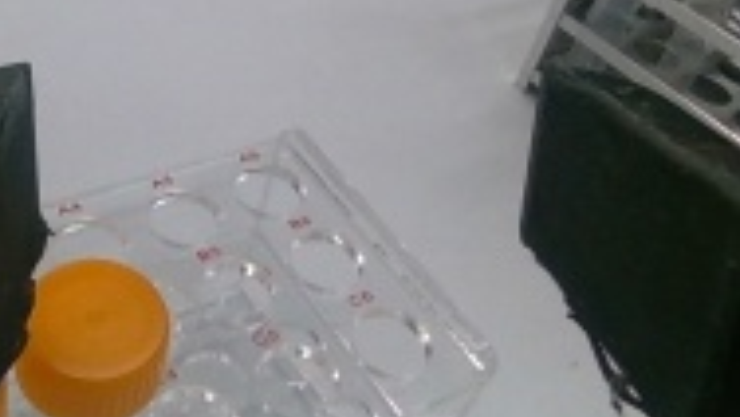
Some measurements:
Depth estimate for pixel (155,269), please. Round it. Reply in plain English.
From the viewpoint of this photo, pixel (155,269) is 0.19m away.

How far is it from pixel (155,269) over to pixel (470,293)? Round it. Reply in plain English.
A string stretched from pixel (155,269) to pixel (470,293) would measure 0.14m.

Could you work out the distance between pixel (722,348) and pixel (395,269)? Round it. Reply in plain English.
Taking depth into account, pixel (722,348) and pixel (395,269) are 0.13m apart.

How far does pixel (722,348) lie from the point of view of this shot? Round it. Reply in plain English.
Pixel (722,348) has a depth from the camera of 0.08m.

